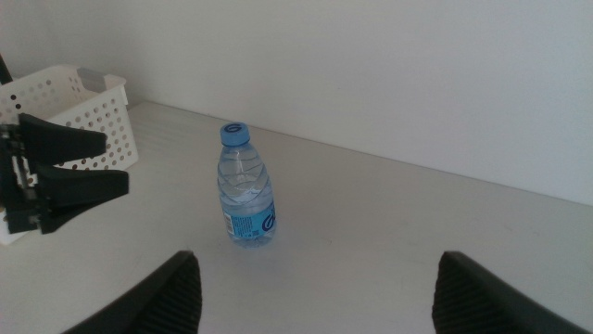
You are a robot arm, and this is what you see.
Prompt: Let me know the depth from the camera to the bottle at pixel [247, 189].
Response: Depth: 48.3 centimeters.

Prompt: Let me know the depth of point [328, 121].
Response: Depth: 70.1 centimeters.

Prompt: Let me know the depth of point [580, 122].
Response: Depth: 51.1 centimeters.

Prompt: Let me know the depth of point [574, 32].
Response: Depth: 46.4 centimeters.

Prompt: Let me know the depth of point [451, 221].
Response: Depth: 55.5 centimeters.

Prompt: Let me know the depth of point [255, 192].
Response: Depth: 48.8 centimeters.

